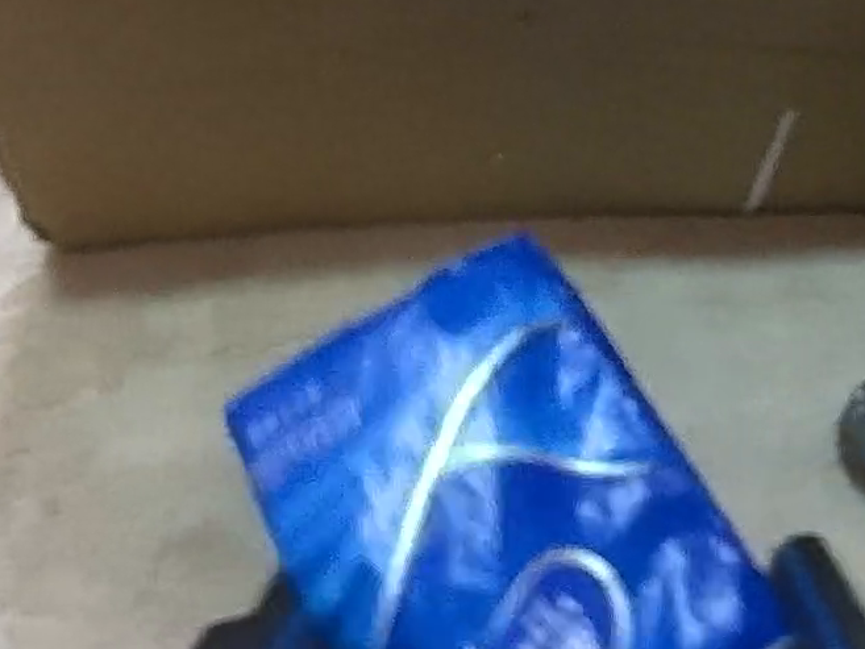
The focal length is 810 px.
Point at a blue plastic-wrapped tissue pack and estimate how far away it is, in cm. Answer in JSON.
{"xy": [497, 540], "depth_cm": 10.1}
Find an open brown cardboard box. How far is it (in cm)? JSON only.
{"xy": [562, 66], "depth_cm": 12.0}
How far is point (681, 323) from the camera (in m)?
0.146
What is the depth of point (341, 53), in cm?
11.1
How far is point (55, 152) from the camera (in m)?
0.116
